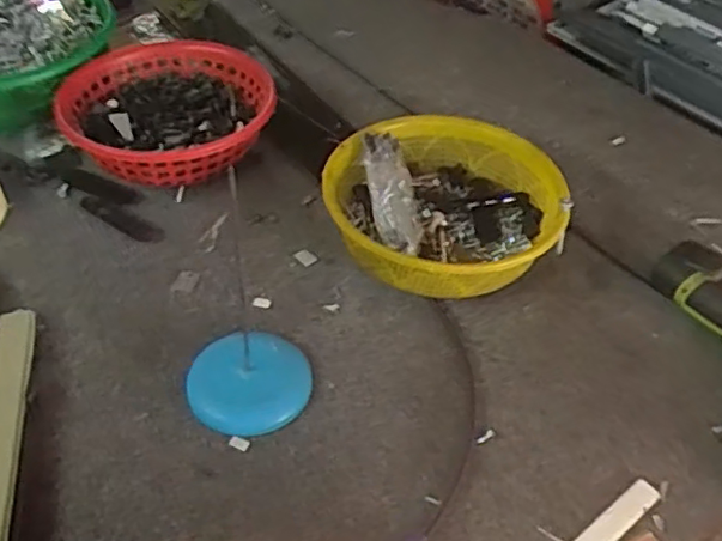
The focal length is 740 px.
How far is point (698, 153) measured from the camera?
763mm

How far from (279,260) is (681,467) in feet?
1.097

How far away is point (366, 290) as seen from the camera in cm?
59.3

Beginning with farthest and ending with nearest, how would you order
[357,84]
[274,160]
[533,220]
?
[357,84], [274,160], [533,220]

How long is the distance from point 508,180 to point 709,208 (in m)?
0.209

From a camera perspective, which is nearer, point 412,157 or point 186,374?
point 186,374

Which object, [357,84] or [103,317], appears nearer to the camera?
[103,317]

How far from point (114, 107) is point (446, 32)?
47.5cm

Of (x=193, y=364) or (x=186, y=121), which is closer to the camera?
(x=193, y=364)

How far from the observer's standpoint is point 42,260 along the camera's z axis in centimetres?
59.2

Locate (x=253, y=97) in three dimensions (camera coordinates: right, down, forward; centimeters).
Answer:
(-10.5, -16.8, 71.8)

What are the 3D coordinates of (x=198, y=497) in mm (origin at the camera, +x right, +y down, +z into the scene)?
(-102, 142, 462)

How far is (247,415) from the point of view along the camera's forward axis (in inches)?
19.53

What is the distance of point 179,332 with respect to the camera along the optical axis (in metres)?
0.547

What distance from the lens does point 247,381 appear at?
51.1cm

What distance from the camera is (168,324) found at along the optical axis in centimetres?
55.2

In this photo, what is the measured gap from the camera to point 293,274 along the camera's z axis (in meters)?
0.600

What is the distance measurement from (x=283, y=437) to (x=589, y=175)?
42.4 centimetres

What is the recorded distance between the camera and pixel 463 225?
624 millimetres

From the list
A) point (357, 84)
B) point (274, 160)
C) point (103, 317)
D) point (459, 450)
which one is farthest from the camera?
point (357, 84)

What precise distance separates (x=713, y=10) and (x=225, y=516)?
1542mm

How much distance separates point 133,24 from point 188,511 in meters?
0.585

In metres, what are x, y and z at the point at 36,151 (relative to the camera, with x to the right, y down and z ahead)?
(-0.297, -0.109, 0.676)
